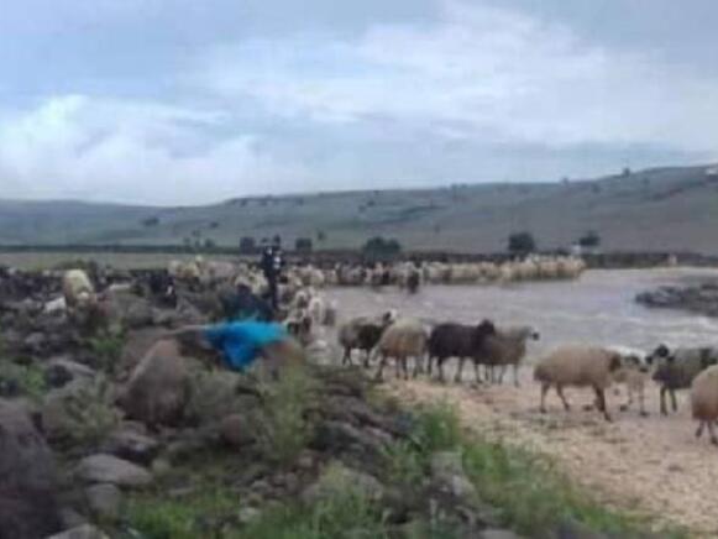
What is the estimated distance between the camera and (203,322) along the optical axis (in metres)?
20.6

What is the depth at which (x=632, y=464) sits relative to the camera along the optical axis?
15314 millimetres

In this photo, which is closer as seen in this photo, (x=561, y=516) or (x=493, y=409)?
(x=561, y=516)

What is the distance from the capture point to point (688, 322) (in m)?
39.6

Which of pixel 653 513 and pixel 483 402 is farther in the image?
pixel 483 402

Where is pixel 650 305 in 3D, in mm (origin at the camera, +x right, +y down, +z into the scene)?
(9017, 1127, 45841)

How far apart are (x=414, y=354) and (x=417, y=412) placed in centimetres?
856

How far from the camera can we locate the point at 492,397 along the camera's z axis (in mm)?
20627

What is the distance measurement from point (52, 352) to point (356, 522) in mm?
7965

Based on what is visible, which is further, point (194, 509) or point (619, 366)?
point (619, 366)

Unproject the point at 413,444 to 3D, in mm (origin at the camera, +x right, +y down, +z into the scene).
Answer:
(454, 1460, 12345)

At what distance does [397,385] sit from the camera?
20.4 m

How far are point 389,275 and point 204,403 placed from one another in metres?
39.4

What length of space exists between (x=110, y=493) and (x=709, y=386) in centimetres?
894

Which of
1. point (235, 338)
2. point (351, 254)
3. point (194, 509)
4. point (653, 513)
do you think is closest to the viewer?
point (194, 509)

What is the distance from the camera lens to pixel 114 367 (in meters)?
15.2

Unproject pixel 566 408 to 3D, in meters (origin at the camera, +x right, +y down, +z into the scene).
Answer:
(2.73, 1.83, 19.47)

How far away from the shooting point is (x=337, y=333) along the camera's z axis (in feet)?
87.2

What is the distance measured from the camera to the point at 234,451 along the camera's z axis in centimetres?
1151

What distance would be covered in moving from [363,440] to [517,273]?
1846 inches

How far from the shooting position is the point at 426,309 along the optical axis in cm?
4060

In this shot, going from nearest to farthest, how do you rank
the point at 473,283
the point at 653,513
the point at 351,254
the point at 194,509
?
the point at 194,509 → the point at 653,513 → the point at 473,283 → the point at 351,254

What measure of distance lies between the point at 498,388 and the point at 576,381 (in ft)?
8.70
